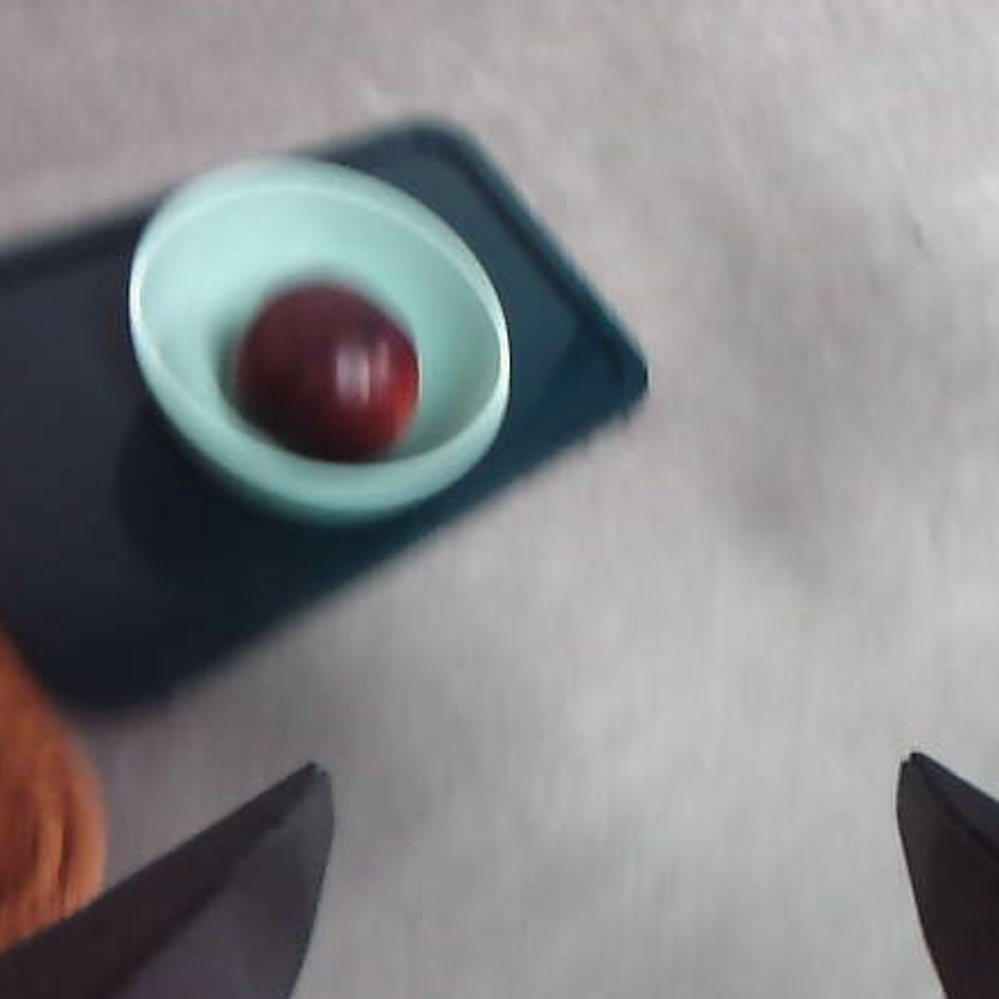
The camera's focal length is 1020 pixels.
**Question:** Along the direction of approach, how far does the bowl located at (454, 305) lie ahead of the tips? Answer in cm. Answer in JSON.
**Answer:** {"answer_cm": 28.7}

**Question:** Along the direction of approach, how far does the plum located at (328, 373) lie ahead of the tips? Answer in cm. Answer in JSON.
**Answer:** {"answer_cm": 22.7}

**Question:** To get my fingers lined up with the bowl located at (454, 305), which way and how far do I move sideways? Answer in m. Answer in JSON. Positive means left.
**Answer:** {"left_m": 0.063}

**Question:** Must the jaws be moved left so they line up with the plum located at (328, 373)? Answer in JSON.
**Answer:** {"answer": true}

